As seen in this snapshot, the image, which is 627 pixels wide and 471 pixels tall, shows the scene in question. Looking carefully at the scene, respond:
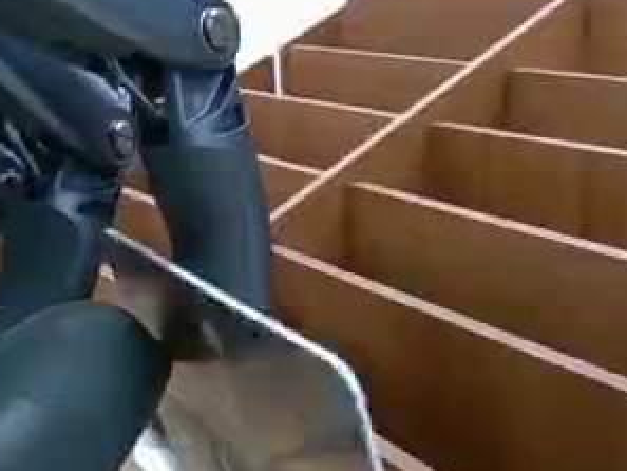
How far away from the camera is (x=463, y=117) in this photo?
22.9cm

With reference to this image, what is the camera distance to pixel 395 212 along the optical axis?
0.648 ft

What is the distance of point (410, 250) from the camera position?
0.196 m

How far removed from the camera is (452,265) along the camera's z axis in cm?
18.8

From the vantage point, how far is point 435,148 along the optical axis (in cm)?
22.0

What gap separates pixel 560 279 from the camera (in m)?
0.169
